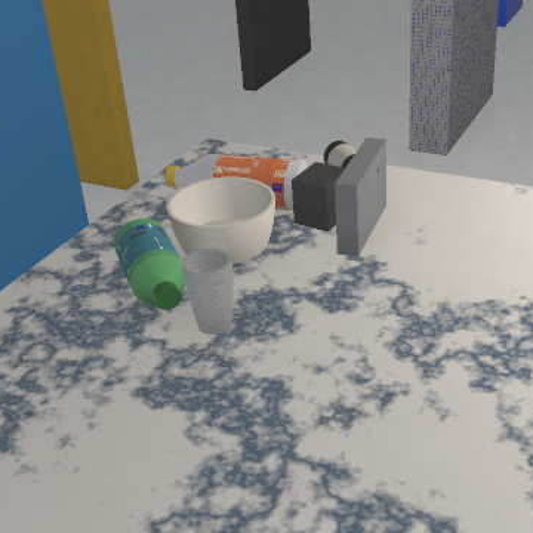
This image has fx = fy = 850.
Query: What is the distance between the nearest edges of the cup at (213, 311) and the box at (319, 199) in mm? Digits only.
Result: 212
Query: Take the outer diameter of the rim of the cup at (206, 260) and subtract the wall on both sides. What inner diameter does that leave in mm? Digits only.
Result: 46
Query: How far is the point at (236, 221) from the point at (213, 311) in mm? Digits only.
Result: 253
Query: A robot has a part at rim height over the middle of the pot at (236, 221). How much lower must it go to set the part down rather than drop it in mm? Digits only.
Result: 56
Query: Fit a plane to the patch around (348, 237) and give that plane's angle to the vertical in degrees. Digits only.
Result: 0
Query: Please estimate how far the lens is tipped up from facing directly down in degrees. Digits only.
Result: 58
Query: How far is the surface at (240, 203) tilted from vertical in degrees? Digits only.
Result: 14
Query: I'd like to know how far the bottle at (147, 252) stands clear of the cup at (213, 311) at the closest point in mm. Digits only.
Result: 14
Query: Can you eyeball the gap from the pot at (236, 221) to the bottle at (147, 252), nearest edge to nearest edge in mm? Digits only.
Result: 10
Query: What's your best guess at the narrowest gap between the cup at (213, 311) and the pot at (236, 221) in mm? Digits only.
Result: 87
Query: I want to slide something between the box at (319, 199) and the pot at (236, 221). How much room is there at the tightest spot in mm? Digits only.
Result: 31
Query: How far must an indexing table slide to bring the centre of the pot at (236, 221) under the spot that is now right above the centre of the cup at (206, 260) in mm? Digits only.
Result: 183
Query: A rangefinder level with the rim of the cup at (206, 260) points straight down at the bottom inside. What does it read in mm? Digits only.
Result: 77
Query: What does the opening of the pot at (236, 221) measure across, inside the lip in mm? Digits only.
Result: 130
